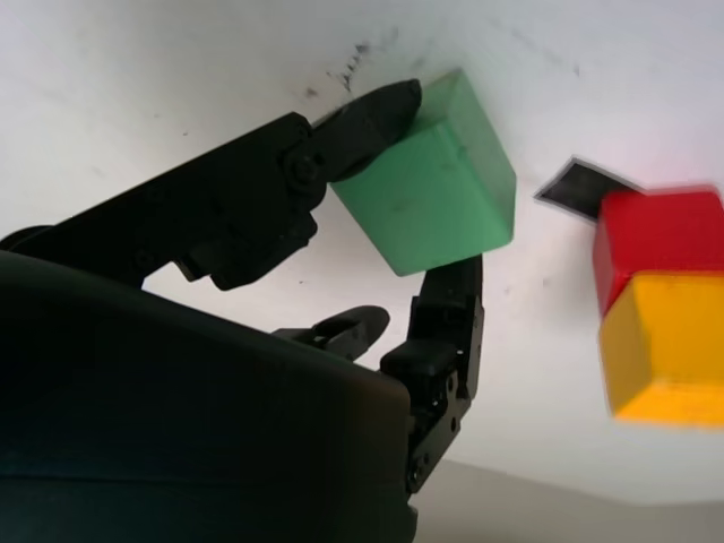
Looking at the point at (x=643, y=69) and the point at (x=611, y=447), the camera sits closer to the point at (x=643, y=69).
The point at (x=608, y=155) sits 0.193 m from the camera.
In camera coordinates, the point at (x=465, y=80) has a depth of 0.163 m.
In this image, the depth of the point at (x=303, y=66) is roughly 0.178 m.
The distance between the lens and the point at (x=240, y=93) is 0.193 m.
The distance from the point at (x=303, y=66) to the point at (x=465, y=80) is 0.065 m.
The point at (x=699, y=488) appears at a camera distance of 0.649 m.
